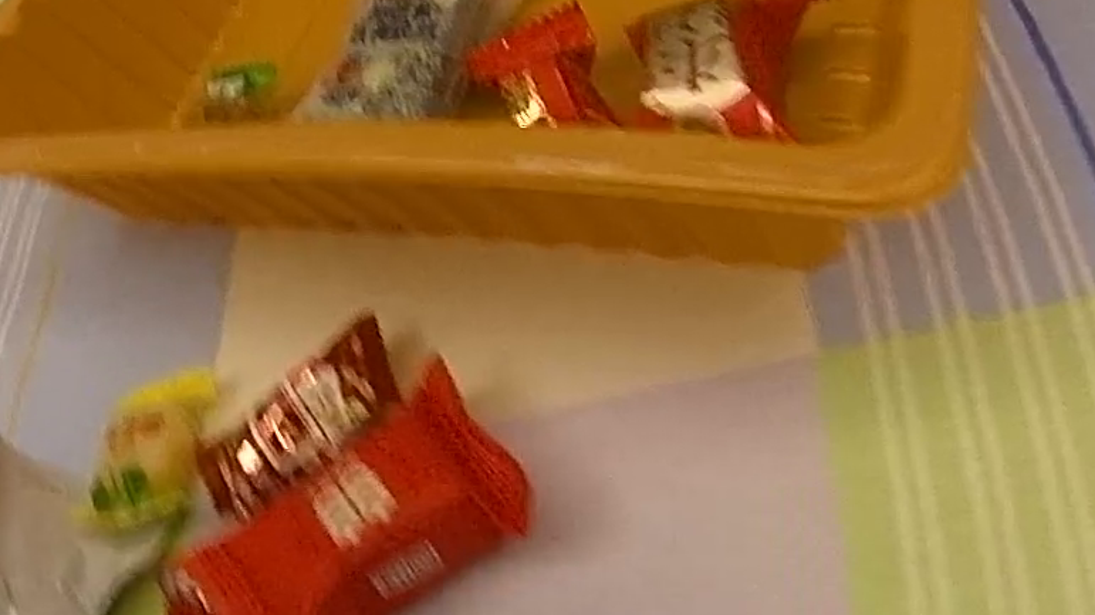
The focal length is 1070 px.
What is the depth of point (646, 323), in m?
0.223
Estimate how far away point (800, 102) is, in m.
0.228
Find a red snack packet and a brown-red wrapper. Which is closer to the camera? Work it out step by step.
Red snack packet: pixel (425, 493), depth ≈ 19.7 cm
Brown-red wrapper: pixel (330, 396), depth ≈ 22.7 cm
Comparison: 19.7 < 22.7
Answer: red snack packet
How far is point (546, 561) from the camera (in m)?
0.207
